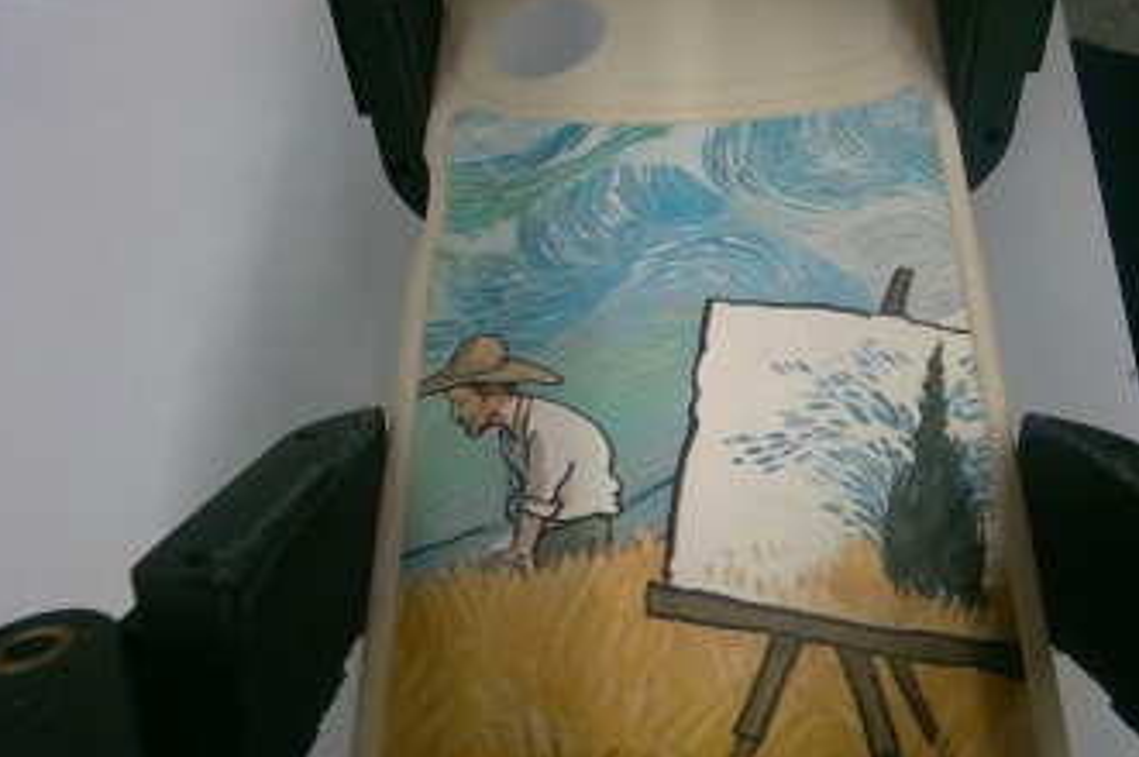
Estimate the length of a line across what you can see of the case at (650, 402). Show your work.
Actual size ≈ 6.7 cm
Edge pixels: (397, 402), (1003, 402)
Size in pixels = 1003 − 397 = 606 px
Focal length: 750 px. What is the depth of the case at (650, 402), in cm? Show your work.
Depth = focal length × actual size ÷ size in pixels = 750 × 6.7 ÷ 606 = 8.3 cm
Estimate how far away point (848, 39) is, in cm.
9.8
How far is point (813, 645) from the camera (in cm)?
7.2
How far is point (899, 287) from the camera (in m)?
0.085
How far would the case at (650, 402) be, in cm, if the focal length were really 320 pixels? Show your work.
Depth = focal length × actual size ÷ size in pixels = 320 × 6.7 ÷ 606 = 3.5 cm
